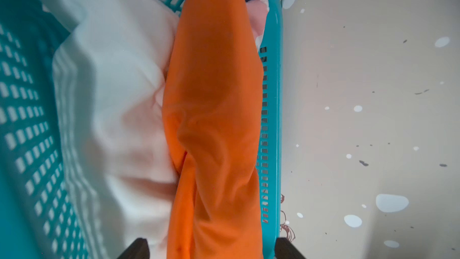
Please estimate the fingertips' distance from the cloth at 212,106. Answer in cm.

~9cm

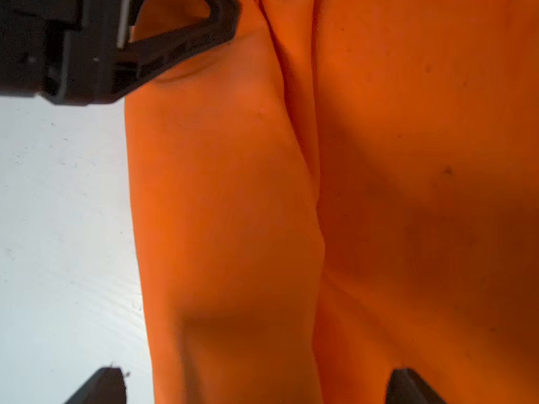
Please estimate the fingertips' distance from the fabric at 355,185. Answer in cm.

~10cm

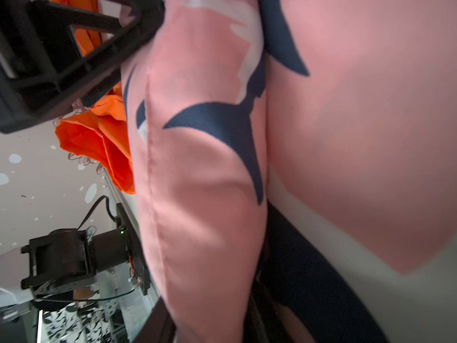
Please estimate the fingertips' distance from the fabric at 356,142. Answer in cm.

~8cm

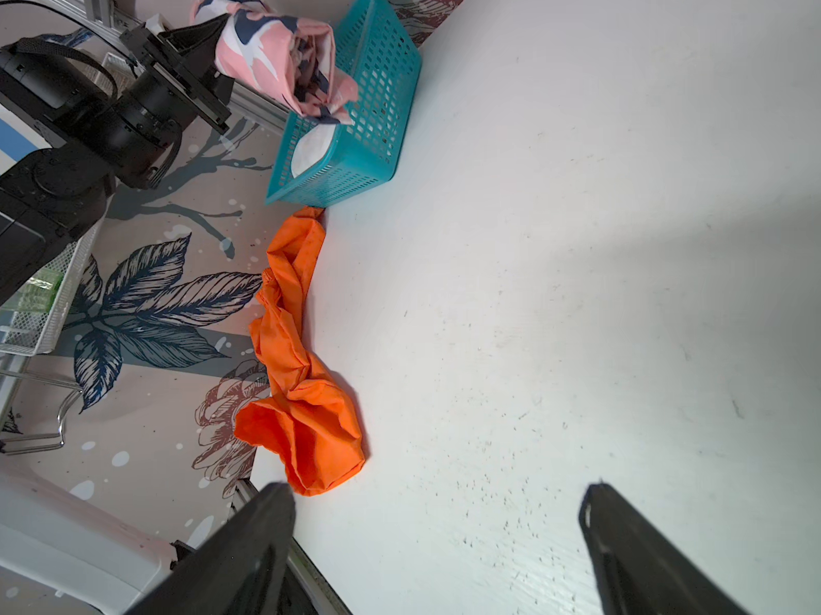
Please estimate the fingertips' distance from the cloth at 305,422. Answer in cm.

~41cm

